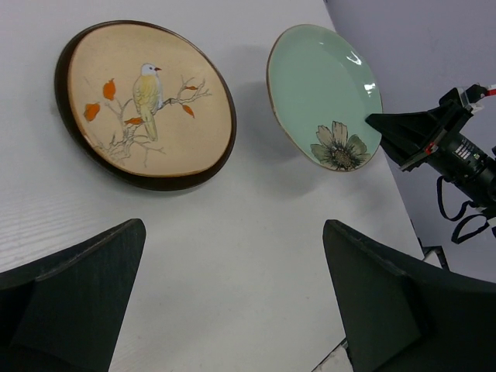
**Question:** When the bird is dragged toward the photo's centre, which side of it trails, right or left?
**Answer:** left

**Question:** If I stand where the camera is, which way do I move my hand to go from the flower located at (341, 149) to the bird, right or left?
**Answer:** left

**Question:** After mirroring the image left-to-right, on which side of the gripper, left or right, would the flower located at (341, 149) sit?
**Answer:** left

